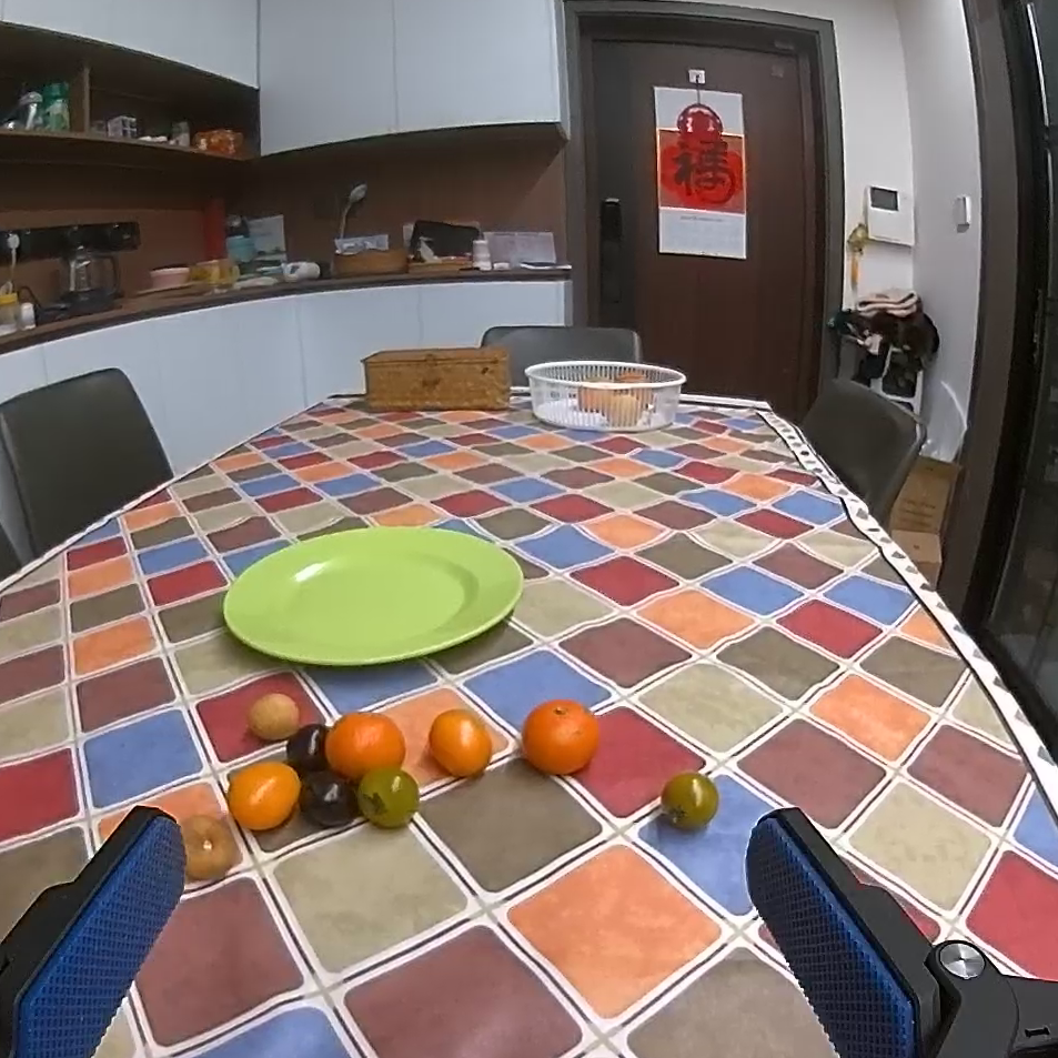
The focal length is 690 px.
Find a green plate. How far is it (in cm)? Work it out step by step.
Position in the image: (360, 596)
Edges: (224, 616), (521, 574)
Size in pixels = √((521 - 224)² + (616 - 574)²) = 300 px
Physical size ≈ 21.8 cm
Distance = focal length × physical size / size in pixels = 690 × 21.8 / 300 = 50.1 cm
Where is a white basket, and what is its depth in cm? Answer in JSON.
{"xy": [570, 395], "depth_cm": 97.2}
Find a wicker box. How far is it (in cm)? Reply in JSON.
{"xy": [397, 375], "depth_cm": 114.8}
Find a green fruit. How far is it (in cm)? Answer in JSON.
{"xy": [385, 792], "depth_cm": 30.3}
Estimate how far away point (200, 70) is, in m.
1.474
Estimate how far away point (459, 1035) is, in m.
0.212
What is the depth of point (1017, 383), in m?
1.380
